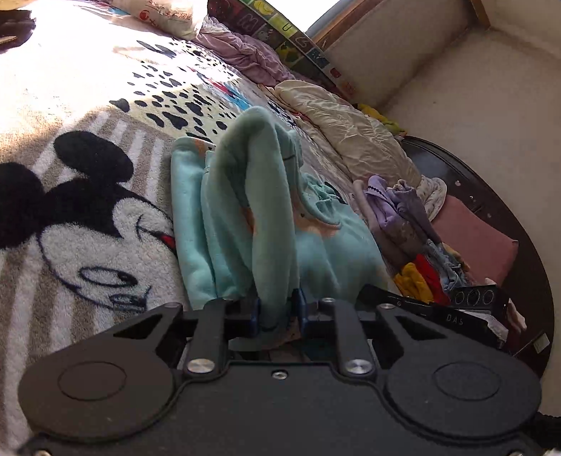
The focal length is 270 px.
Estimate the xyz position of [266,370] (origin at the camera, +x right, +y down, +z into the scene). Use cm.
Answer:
(-0.3, 3.5, 6.0)

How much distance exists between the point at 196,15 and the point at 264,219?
1.022 meters

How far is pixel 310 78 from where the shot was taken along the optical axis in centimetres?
162.2

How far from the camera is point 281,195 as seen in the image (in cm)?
11.9

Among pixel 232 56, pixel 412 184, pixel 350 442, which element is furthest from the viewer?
pixel 412 184

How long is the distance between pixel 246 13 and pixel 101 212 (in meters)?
1.633

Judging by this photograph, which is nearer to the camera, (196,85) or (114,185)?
(114,185)

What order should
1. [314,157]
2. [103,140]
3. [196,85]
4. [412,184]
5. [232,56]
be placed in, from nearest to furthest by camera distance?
[103,140] → [196,85] → [314,157] → [232,56] → [412,184]

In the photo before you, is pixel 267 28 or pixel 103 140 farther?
pixel 267 28

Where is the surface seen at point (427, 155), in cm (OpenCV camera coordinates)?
(94.0, -46.3, 147.7)

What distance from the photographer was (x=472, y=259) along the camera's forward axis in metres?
0.973

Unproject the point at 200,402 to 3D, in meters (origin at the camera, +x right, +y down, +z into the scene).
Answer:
(-0.018, 0.039, 0.048)

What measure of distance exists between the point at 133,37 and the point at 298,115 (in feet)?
2.526

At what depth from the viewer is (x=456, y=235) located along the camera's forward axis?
1.070 m

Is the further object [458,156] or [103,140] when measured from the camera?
[458,156]

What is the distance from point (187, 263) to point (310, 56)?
5.819 feet

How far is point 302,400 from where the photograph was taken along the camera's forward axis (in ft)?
0.163

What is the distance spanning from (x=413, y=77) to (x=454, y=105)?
1.684 ft

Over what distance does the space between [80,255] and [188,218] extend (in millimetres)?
84

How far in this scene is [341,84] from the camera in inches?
66.51

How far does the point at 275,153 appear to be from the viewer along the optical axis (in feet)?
0.389

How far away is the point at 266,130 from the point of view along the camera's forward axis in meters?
0.117

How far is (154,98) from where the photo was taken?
1.036 ft
